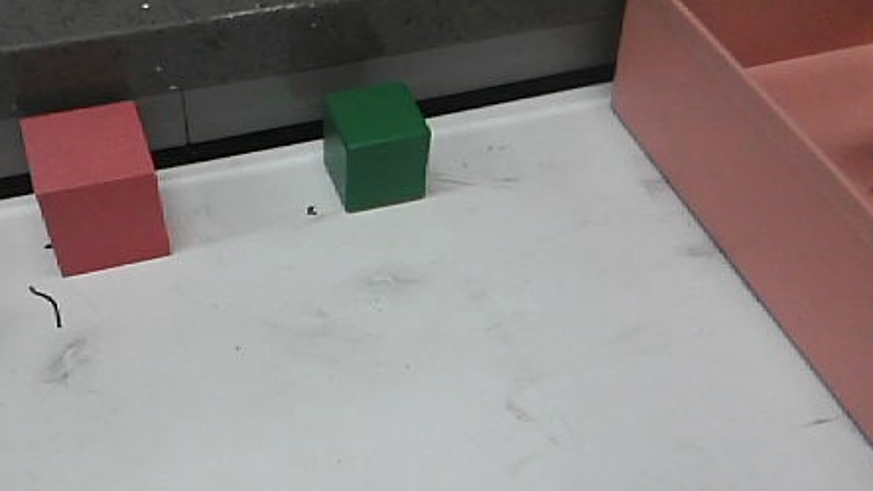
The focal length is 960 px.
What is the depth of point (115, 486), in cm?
43.5
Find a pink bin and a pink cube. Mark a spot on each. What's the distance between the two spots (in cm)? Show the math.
Pink bin: pixel (787, 56), depth ≈ 63.7 cm
Pink cube: pixel (91, 164), depth ≈ 48.0 cm
Offset in the image plane ≈ 42.5 cm
Depth offset = 63.7 - 48.0 = 15.7 cm
Total distance = sqrt(offset in the image plane^2 + depth offset^2) = sqrt(42.5^2 + 15.7^2) = 45.3 cm
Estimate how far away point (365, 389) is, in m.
0.47
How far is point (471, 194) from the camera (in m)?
0.56
